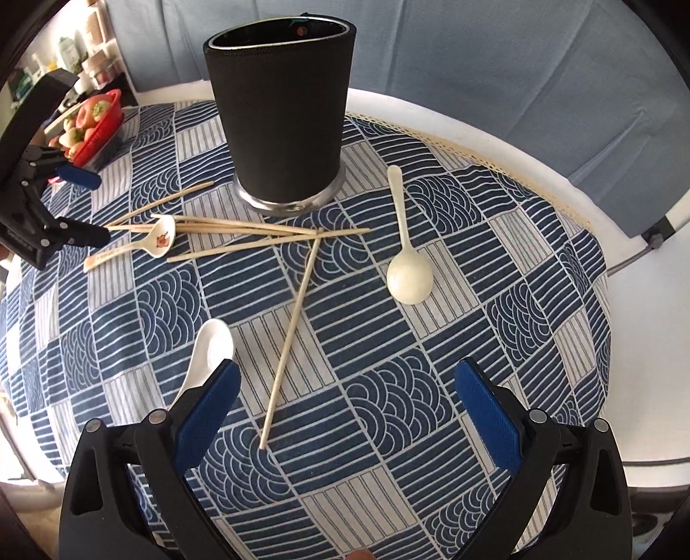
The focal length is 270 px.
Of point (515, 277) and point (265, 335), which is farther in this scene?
point (515, 277)

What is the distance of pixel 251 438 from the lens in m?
0.172

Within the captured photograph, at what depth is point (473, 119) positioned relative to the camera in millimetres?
307

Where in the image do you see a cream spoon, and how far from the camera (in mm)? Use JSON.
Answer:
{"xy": [410, 276], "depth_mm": 215}

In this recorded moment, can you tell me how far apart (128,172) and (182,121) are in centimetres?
11.3

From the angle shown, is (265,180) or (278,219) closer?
(265,180)

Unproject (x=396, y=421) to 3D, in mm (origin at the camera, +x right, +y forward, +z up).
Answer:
(41, 186, -106)

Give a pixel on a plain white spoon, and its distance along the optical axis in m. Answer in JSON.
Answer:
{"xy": [209, 345], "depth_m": 0.174}

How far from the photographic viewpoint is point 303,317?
0.208 m

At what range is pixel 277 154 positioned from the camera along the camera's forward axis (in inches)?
7.04

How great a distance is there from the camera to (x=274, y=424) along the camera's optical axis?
0.586 ft

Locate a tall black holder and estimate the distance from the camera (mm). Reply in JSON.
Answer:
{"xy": [283, 108], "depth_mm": 141}

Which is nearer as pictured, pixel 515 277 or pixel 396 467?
pixel 396 467

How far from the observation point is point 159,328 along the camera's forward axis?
193 millimetres

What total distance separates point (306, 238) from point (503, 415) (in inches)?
7.90

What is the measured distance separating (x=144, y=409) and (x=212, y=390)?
0.546ft

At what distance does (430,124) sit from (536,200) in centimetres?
18.6

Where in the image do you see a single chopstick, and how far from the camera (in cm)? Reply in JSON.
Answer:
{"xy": [290, 336], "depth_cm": 20.1}

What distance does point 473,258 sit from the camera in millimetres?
243

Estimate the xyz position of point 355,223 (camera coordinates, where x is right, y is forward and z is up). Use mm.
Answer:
(11, 242, 58)

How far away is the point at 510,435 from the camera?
0.060 meters
